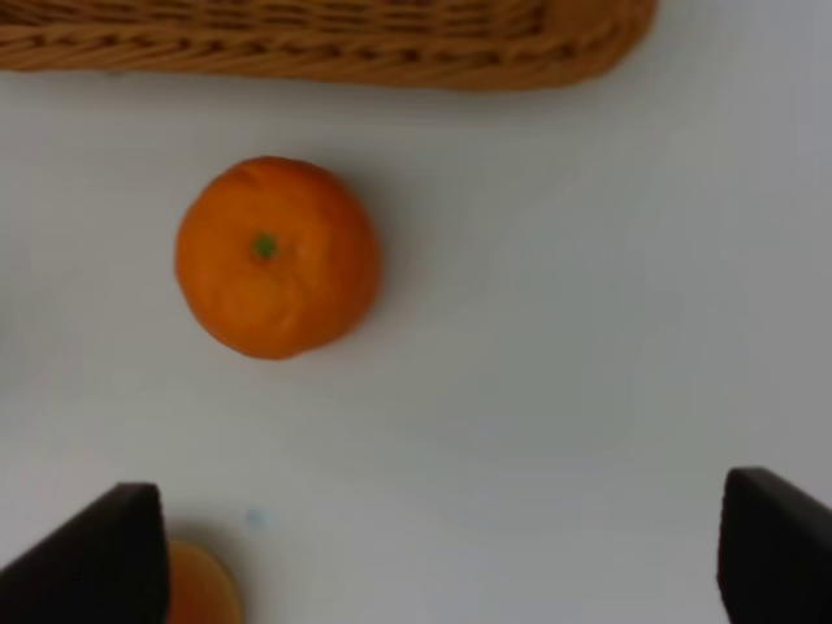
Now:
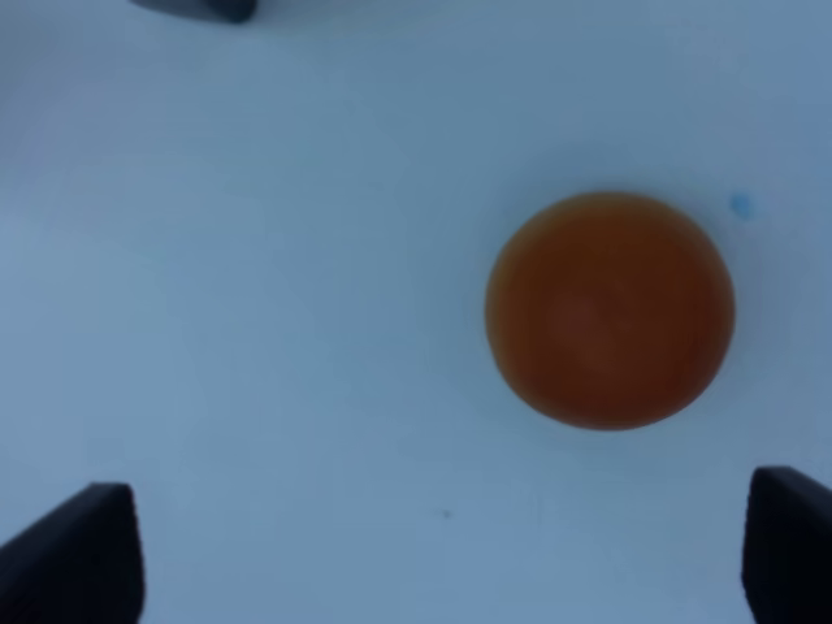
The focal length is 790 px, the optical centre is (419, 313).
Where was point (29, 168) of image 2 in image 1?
out of view
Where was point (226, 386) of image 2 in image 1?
out of view
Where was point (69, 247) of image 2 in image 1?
out of view
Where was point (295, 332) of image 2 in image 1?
out of view
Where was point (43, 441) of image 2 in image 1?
out of view
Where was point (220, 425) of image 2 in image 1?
out of view
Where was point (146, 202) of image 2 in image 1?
out of view
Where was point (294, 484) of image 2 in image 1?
out of view
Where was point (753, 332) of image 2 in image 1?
[287, 571]
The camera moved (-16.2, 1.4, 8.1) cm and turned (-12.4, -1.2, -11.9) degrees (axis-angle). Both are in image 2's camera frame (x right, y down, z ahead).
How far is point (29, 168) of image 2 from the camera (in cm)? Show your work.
In image 1: out of view, so can't triangulate
Depth by eye ~ 26.1 cm
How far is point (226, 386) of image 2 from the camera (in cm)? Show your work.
In image 1: out of view, so can't triangulate
Depth by eye ~ 26.3 cm
